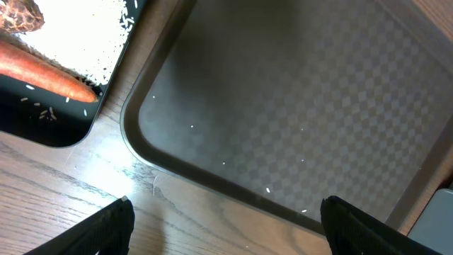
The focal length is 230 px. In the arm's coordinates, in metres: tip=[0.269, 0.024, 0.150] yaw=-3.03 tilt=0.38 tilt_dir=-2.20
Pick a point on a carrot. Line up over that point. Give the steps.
Carrot: at (23, 66)
Where the gripper would land: (188, 132)
Offset right in the image ~ -0.132 m
Offset up in the image ~ 0.063 m
Image right, in the arm's axes = (cos(yaw), sin(yaw)) = (cos(-3.03), sin(-3.03)) = (-0.994, -0.111)
Image up, in the arm's axes = (-sin(yaw), cos(yaw)) = (0.111, -0.994)
Move = offset right * image right + offset up * image up = -0.132 * (-0.994, -0.111) + 0.063 * (0.111, -0.994) = (0.138, -0.048) m
Goal = tip + move = (0.269, 0.024) + (0.138, -0.048) = (0.407, -0.024) m
Distance to move = sqrt(0.138**2 + (-0.048)**2) = 0.146 m
Lined up to begin with (within 0.02 m)? 0.146 >= 0.02, so no
